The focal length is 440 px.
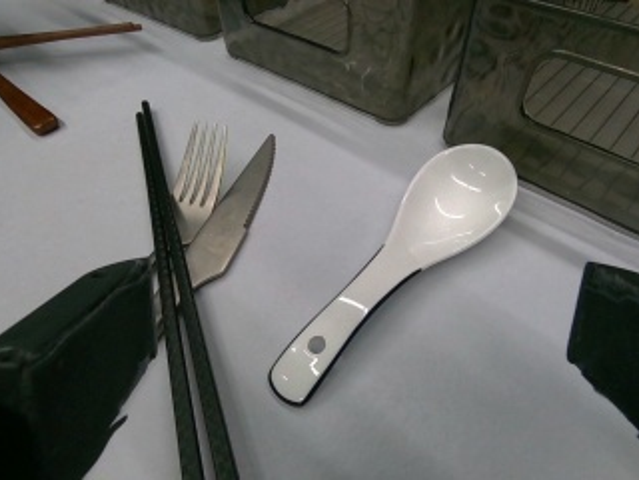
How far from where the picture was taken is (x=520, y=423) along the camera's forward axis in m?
0.136

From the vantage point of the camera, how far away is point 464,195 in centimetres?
18.3

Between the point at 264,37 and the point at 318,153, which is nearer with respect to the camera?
the point at 318,153

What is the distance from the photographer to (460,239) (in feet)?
0.566

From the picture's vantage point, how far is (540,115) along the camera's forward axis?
241 millimetres

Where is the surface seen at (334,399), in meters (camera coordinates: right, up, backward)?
(0.005, -0.053, -0.144)

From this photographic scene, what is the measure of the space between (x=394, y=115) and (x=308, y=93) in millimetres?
61

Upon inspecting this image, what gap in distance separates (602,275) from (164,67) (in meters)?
0.302

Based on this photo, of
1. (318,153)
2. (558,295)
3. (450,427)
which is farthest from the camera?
(318,153)

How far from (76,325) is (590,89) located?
0.294 meters

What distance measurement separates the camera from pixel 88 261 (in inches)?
7.43

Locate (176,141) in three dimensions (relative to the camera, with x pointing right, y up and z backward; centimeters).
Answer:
(-8.0, 5.6, -24.3)

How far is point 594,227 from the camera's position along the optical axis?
18.7 centimetres

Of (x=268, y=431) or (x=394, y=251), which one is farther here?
(x=394, y=251)

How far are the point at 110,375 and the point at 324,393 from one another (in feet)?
0.299

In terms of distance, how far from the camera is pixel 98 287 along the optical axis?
6.9cm

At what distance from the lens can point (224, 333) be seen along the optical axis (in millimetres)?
162
